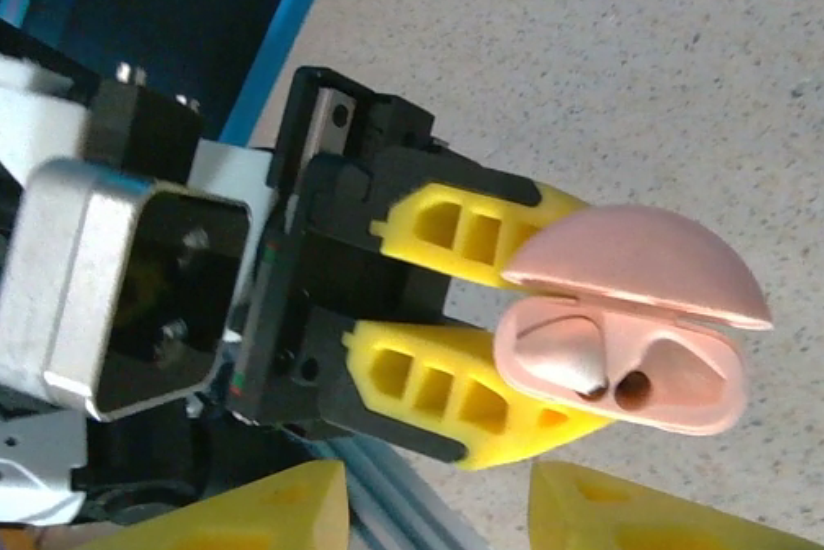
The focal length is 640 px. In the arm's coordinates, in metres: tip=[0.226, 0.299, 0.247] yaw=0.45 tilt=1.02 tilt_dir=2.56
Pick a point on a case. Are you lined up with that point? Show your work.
Case: at (620, 354)
Where the gripper would land if it went straight down: (809, 491)
Gap right in the image ≈ 0.014 m (measured parallel to the ground, though from here the point appears left of the landing spot)
Gap up in the image ≈ 0.024 m
Image right, in the arm's axes = (cos(yaw), sin(yaw)) = (cos(0.45), sin(0.45)) = (0.900, 0.435)
Image up, in the arm's axes = (-sin(yaw), cos(yaw)) = (-0.435, 0.900)
Move = gap right · image right + gap up · image up = 0.014 · (0.900, 0.435) + 0.024 · (-0.435, 0.900) = (0.002, 0.028) m
New position = tip + move = (0.226, 0.299) + (0.002, 0.028) = (0.228, 0.327) m
Distance to move = √(0.002² + 0.028²) = 0.028 m
Lined up (within 0.02 m)? 0.028 ≥ 0.02, so no
